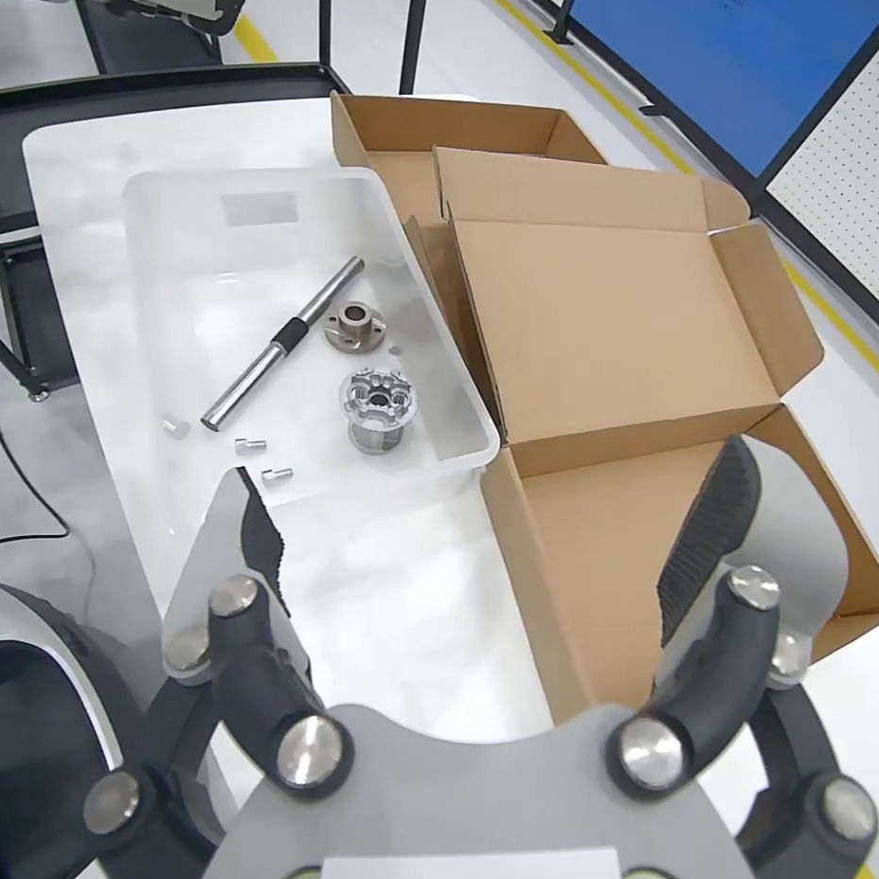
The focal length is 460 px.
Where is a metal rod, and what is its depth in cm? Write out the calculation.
Pixel: (293, 331)
Endpoints: (207, 427), (359, 258)
Size in pixels = sqrt((359 - 207)**2 + (427 - 258)**2) = 227 px
Actual size ~ 20.8 cm
Distance = focal length * actual size / size in pixels = 460 * 20.8 / 227 = 42.1 cm
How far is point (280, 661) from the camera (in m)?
0.07
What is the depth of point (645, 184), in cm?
45.6
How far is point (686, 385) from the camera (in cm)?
39.8
